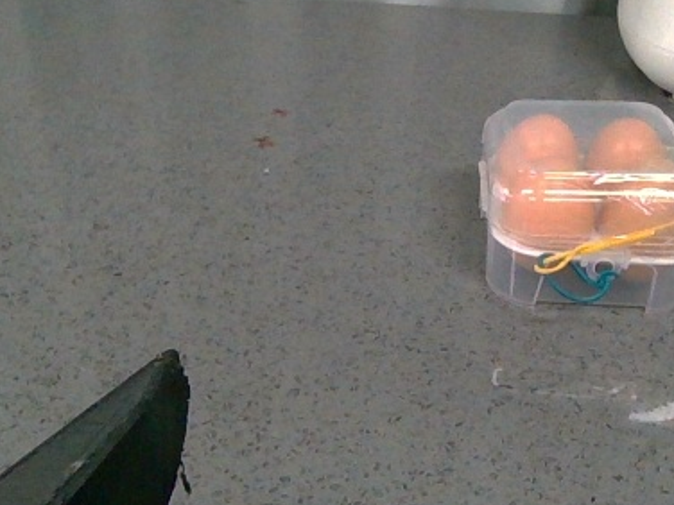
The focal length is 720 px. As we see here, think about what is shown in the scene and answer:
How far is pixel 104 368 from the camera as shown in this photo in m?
0.298

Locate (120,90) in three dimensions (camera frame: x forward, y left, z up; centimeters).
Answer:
(54.1, 15.7, 12.0)

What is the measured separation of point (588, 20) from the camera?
707 millimetres

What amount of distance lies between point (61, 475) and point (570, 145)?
0.308 metres

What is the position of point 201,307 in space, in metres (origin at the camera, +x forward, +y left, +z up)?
(0.329, 0.059, -0.024)

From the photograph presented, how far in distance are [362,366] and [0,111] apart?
0.350 m

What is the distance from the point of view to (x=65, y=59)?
59.5 cm

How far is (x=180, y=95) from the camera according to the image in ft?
1.744

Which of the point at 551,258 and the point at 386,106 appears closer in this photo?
the point at 551,258

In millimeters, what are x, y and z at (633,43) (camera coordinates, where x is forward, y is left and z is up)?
(529, -231, 162)

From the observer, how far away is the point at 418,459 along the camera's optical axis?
0.837ft

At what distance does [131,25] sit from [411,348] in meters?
0.501

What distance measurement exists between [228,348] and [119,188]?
0.156 meters

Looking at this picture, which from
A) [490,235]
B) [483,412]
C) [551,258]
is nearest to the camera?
[483,412]

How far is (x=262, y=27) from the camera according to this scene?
67.3cm

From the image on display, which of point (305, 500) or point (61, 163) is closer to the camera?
point (305, 500)

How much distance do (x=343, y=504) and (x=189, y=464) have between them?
0.185ft

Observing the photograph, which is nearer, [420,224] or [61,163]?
[420,224]

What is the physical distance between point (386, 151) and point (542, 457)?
248 millimetres

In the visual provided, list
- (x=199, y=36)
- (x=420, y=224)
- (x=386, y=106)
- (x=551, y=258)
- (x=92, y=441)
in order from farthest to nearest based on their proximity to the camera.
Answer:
(x=199, y=36), (x=386, y=106), (x=420, y=224), (x=551, y=258), (x=92, y=441)

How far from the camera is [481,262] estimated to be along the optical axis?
0.354 metres

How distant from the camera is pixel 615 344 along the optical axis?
0.992 feet

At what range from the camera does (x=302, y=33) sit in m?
0.664
